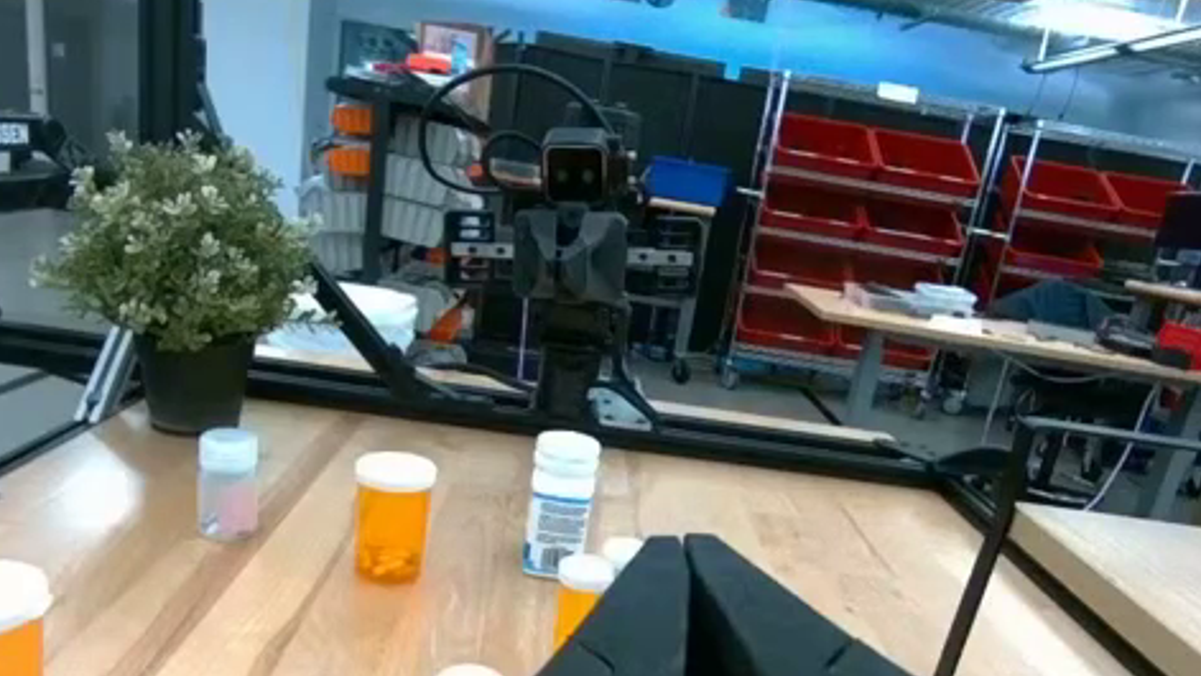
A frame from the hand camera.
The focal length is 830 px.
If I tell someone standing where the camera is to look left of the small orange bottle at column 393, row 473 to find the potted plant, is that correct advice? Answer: yes
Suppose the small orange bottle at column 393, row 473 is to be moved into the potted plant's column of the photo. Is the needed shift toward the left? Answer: yes
